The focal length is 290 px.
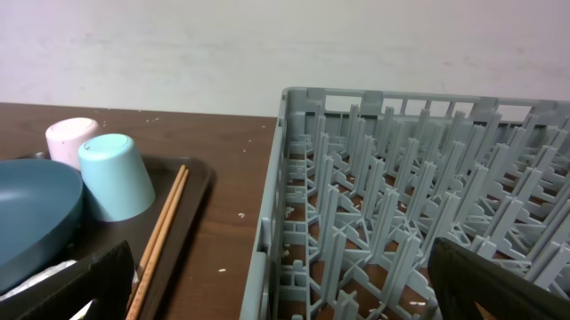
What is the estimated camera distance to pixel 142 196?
340 millimetres

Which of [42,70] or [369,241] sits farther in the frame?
[42,70]

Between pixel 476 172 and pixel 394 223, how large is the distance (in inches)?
3.92

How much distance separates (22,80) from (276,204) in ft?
2.267

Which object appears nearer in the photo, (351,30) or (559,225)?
(559,225)

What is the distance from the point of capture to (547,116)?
43.7 centimetres

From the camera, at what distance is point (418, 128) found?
435mm

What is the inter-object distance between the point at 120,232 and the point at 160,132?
0.856ft

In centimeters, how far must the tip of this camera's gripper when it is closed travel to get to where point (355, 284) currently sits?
19.6

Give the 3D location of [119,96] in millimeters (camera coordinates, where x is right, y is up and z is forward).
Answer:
(-348, 134, 615)

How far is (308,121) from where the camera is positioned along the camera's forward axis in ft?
1.624

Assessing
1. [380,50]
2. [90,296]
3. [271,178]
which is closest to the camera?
[90,296]

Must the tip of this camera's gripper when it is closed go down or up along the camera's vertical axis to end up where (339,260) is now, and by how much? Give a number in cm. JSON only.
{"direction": "down", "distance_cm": 4.6}

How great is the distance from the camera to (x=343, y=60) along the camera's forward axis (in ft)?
1.788

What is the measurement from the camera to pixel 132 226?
32.7cm

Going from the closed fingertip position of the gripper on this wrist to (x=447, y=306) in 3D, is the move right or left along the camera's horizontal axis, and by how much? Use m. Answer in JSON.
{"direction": "right", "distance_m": 0.046}

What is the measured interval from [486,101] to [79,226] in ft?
1.879

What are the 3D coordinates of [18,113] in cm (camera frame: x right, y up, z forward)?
(-54.9, 9.5, 59.4)

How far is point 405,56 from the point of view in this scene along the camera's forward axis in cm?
53.3

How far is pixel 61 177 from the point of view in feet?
1.087

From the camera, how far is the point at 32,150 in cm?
46.7

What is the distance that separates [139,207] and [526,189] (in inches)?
17.63

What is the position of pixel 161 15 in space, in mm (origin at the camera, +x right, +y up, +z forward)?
(-223, 265, 529)

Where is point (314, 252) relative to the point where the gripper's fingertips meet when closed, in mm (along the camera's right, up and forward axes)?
(32, -59, 192)

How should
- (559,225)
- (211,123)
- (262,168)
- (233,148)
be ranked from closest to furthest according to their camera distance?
(559,225)
(262,168)
(233,148)
(211,123)

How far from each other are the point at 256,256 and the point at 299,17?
1.523 feet
